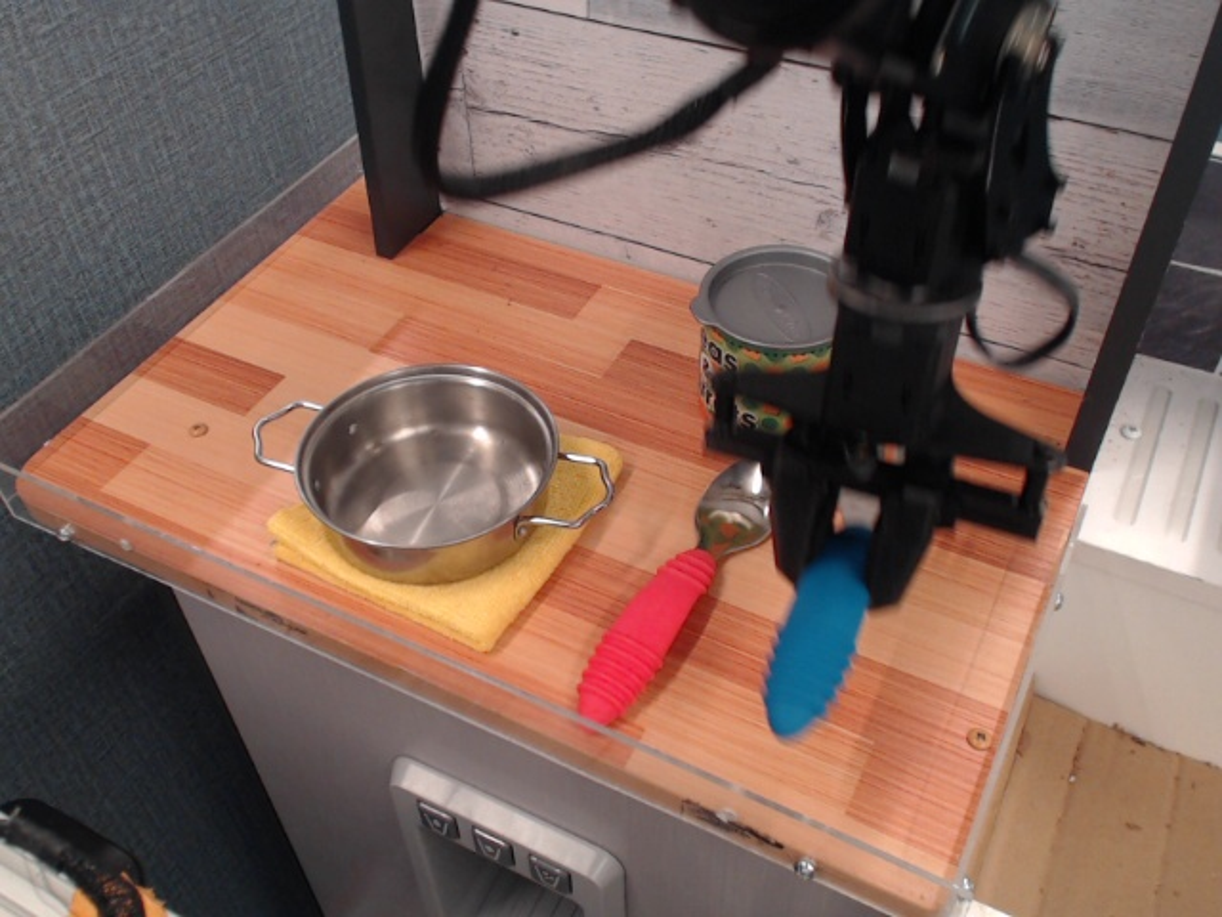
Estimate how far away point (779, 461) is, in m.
0.344
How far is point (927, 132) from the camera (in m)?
0.299
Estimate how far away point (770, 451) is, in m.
0.356
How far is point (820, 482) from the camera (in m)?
0.346
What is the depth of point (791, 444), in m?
0.347
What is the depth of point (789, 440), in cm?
34.8
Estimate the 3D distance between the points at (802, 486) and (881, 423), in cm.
3.3
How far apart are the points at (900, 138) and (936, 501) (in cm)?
10.1
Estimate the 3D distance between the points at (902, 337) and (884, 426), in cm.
2.9
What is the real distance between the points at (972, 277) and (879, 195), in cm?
3.8
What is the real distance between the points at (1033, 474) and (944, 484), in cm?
2.4
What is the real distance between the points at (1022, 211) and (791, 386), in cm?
8.4
